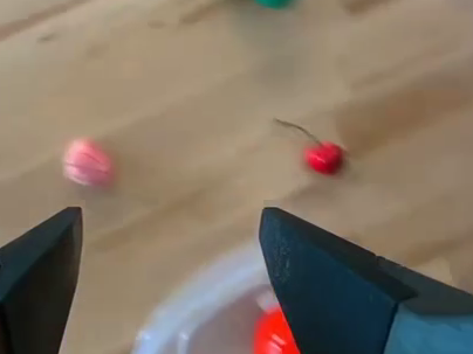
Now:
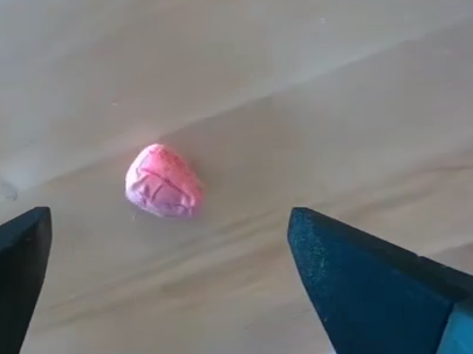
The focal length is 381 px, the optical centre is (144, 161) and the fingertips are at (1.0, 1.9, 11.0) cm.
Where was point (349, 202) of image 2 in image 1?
[206, 173]
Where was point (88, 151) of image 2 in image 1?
[43, 152]
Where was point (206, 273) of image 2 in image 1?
[125, 228]
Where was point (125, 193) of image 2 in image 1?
[66, 174]
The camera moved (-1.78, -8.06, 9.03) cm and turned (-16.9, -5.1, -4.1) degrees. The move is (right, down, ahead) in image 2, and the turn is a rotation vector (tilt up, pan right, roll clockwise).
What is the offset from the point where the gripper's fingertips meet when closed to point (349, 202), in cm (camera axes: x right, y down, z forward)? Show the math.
In image 1: (206, 173)
Lens distortion: small
With the camera's turn undone = (206, 173) rotated by (16.9, 5.1, 4.1) degrees = (247, 63)
Shift in y = 63 − 202 = -139 px
Pixels from centre = 63 − 161 = -98 px
Depth = (focal length × move down − pixels from centre × move ahead) / shift = (381 × (-8.06) − (-98) × 9.03) / (-139) = (-3070.86 − (-884.94)) / (-139) = -2185.92 / (-139) = 15.7 cm
Right of the camera = (x − centre x) × depth / focal length = (349 − 144) × 15.7 / 381 = 8.4 cm
Down from the camera = (y − centre y) × depth / focal length = (202 − 161) × 15.7 / 381 = 1.7 cm
From the fingertips = (right, down, depth) − fingertips = (8.4, 1.7, 15.7) − (1.0, 1.9, 11.0) = (7.4, -0.2, 4.7) cm
Between the fingers? no
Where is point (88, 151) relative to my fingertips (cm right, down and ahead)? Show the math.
In image 1: (43, 152)
Lens distortion: small
With the camera's turn undone = (43, 152) rotated by (16.9, 5.1, 4.1) degrees = (79, 30)
Shift in y = 30 − 151 = -121 px
Pixels from centre = 30 − 161 = -131 px
Depth = (focal length × move down − pixels from centre × move ahead) / shift = (381 × (-8.06) − (-131) × 9.03) / (-121) = (-3070.86 − (-1182.93)) / (-121) = -1887.93 / (-121) = 15.6 cm
Right of the camera = (x − centre x) × depth / focal length = (88 − 144) × 15.6 / 381 = -2.3 cm
Down from the camera = (y − centre y) × depth / focal length = (151 − 161) × 15.6 / 381 = -0.4 cm
From the fingertips = (right, down, depth) − fingertips = (-2.3, -0.4, 15.6) − (1.0, 1.9, 11.0) = (-3.3, -2.3, 4.6) cm
Between the fingers? no
